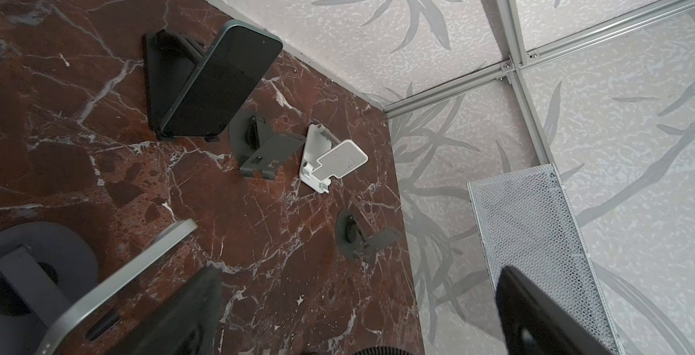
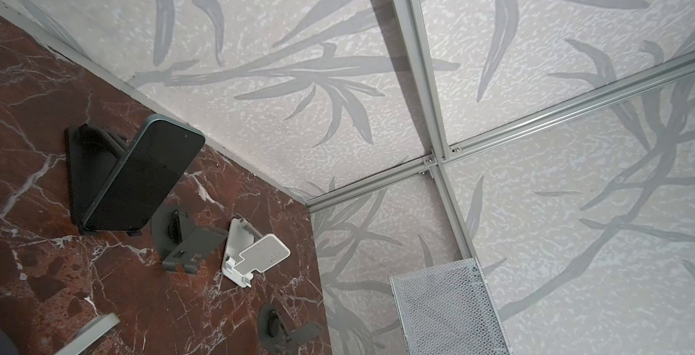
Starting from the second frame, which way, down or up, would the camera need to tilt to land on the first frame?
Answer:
Down
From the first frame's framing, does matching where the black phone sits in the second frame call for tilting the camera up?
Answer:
Yes
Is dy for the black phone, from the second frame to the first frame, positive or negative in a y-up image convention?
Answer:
Positive
